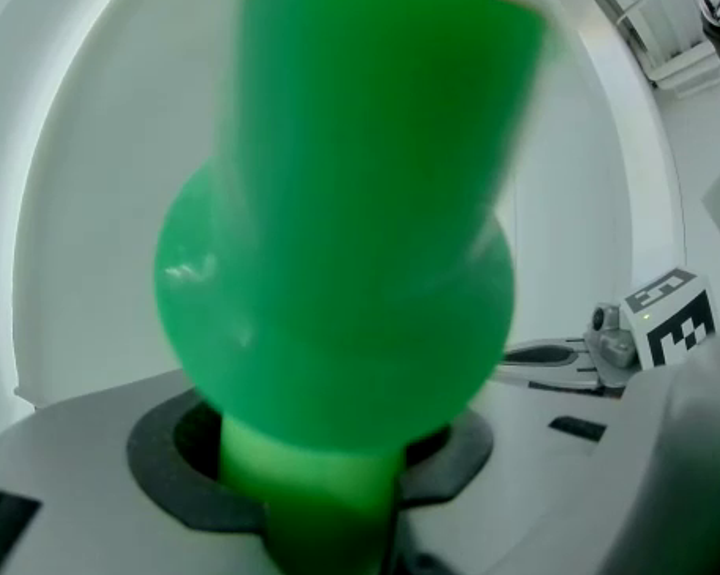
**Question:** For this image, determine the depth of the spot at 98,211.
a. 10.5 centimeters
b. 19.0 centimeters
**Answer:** b

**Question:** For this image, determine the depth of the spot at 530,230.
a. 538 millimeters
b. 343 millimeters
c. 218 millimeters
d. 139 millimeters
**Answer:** b

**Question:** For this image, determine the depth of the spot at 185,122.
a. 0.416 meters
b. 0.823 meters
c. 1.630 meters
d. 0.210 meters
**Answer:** d

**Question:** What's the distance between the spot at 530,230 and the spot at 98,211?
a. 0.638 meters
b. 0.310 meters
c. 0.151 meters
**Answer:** a

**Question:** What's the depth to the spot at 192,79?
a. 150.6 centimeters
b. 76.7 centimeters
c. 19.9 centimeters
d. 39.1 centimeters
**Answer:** c

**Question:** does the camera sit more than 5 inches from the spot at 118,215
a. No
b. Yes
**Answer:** b

